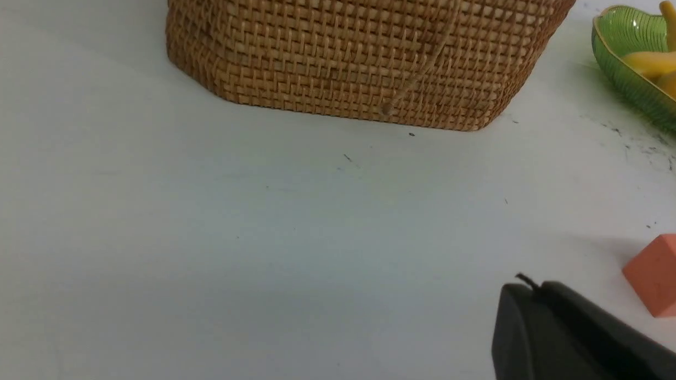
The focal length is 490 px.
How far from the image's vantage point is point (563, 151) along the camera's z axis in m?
0.410

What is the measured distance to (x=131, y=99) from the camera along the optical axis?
297 mm

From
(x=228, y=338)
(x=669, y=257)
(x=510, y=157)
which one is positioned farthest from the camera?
(x=510, y=157)

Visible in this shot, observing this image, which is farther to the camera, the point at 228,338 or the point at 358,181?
the point at 358,181

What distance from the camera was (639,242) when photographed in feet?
1.139

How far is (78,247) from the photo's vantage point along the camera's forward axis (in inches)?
8.53

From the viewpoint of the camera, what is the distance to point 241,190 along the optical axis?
270 millimetres

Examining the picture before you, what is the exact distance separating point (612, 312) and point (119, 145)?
291mm

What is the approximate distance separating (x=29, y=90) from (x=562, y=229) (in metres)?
0.335

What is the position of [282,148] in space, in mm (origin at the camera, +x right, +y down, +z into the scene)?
(-34, -25, 305)

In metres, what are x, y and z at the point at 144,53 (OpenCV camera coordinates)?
(-0.129, -0.091, 0.333)

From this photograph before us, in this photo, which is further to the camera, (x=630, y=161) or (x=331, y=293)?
(x=630, y=161)

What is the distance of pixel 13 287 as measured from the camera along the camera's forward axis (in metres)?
0.196

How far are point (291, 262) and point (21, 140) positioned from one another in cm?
14.9

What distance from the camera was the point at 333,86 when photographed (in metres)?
0.326

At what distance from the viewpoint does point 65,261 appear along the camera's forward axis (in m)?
0.210

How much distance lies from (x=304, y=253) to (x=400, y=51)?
145 millimetres

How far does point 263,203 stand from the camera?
10.51 inches

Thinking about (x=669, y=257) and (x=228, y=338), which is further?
(x=669, y=257)

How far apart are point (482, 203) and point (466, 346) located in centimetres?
11.3

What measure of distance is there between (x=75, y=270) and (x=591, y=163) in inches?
15.00

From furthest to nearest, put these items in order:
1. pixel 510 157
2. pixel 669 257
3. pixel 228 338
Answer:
1. pixel 510 157
2. pixel 669 257
3. pixel 228 338

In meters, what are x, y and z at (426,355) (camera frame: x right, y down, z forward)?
(0.041, 0.077, 0.229)
